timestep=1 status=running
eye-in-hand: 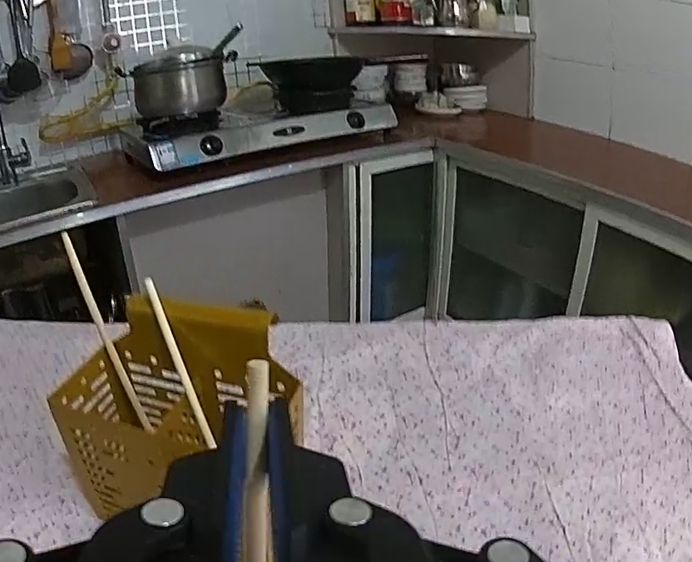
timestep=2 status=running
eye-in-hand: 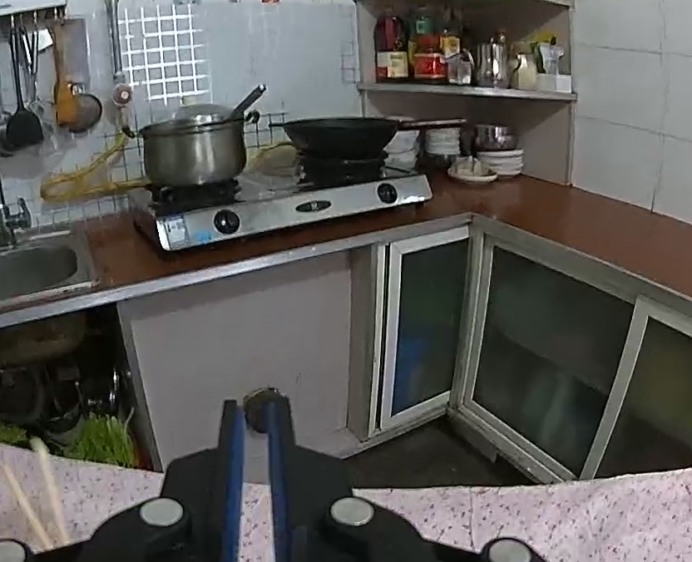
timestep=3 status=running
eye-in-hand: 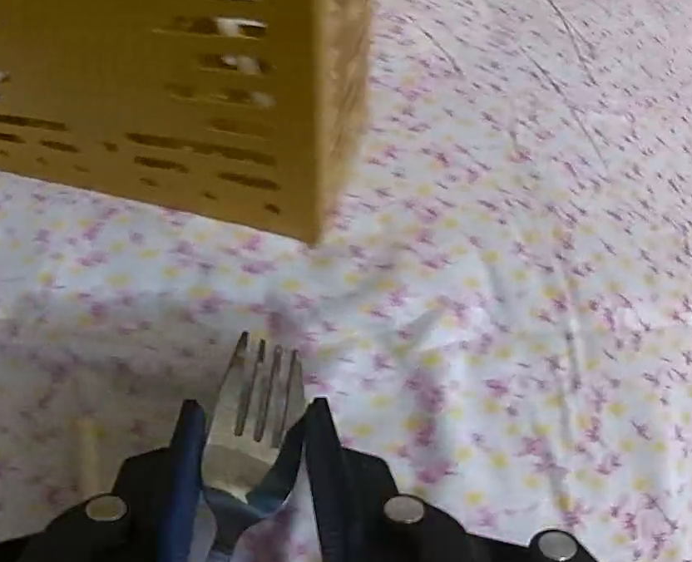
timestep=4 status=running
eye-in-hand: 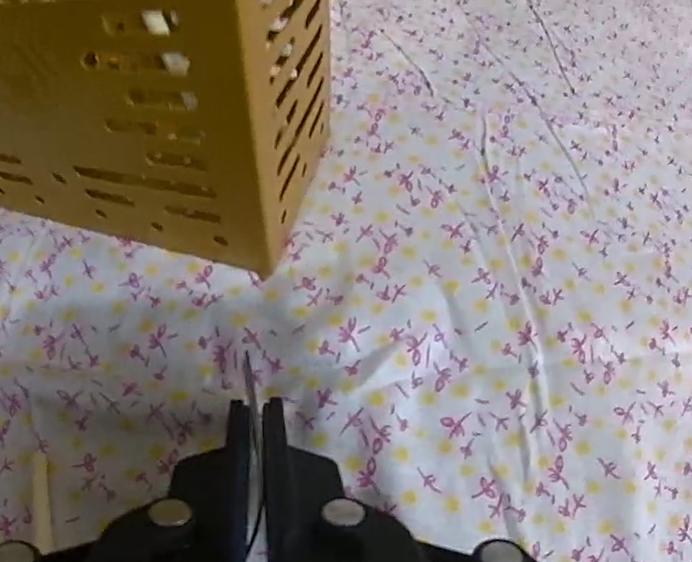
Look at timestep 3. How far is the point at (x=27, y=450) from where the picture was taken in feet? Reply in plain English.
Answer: The camera sees the point at (x=27, y=450) at a depth of 0.4 feet.
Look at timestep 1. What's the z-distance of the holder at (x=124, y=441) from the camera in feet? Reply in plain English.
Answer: The camera is separated from the holder at (x=124, y=441) by 0.9 feet.
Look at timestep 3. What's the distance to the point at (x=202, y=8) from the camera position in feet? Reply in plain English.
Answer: The range from the camera to the point at (x=202, y=8) is 0.3 feet.
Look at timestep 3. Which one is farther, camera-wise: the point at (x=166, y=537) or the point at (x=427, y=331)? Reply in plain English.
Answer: Looking at the point at (x=166, y=537) and the point at (x=427, y=331), the one further back is the point at (x=427, y=331).
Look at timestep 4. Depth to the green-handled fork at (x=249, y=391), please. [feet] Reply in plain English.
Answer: The image puts the green-handled fork at (x=249, y=391) at a depth of 0.4 feet.
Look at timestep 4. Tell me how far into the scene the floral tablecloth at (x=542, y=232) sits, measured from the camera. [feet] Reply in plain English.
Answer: The camera sees the floral tablecloth at (x=542, y=232) at a depth of 0.6 feet.
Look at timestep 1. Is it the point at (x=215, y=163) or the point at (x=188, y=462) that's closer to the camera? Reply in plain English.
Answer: From the camera's viewpoint, the closer of the point at (x=215, y=163) and the point at (x=188, y=462) is the point at (x=188, y=462).
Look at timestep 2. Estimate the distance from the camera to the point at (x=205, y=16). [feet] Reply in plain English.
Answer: The camera is separated from the point at (x=205, y=16) by 4.4 feet.
